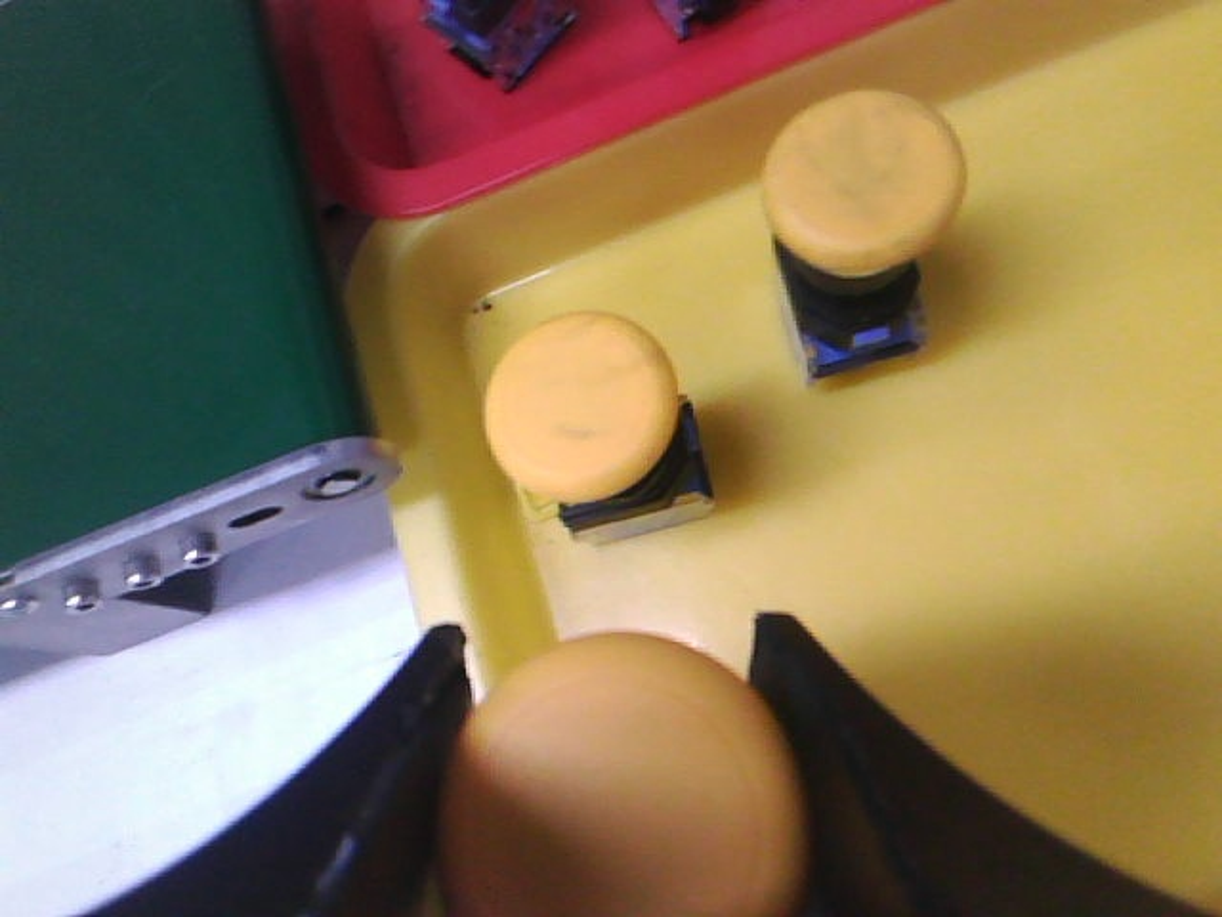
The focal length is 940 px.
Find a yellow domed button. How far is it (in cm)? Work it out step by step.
Location: (583, 396)
Opposite edges: (511, 477), (652, 337)
Apparent size = √((652 - 511)² + (477 - 337)²) = 199 px
Actual size ≈ 3.8 cm
Distance from the camera = focal length · actual size / apparent size = 940 · 3.8 / 199 = 17.9 cm
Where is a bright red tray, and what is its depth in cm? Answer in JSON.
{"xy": [409, 134], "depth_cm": 29.3}
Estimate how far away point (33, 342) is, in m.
0.214
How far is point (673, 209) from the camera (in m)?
0.268
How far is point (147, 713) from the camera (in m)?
0.262
